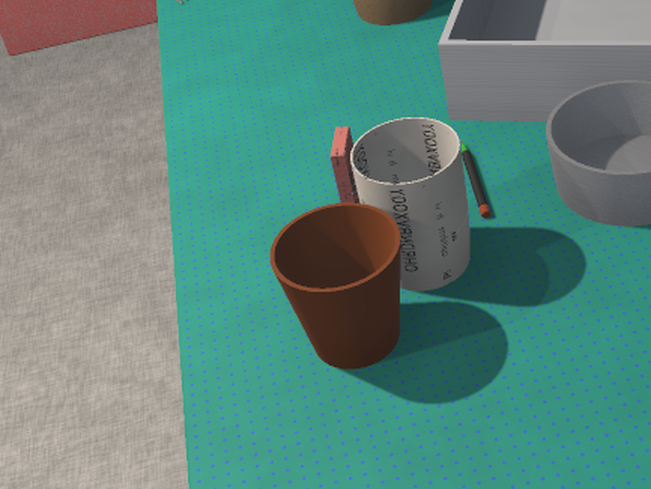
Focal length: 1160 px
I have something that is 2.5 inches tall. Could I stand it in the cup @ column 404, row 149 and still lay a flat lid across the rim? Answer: yes
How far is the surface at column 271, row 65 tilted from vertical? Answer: approx. 90 degrees
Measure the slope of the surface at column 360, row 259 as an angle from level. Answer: approx. 81 degrees
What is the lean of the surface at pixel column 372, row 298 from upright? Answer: approx. 9 degrees
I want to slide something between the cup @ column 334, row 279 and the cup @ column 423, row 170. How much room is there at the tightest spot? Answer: approx. 0.2 inches
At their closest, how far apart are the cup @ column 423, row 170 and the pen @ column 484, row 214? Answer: approx. 0.9 inches
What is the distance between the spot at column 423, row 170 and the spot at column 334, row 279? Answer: approx. 4.1 inches
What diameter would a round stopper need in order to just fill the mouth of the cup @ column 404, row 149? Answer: approx. 2.8 inches
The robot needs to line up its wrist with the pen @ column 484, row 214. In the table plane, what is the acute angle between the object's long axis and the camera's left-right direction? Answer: approx. 85 degrees
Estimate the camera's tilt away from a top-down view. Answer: approx. 50 degrees
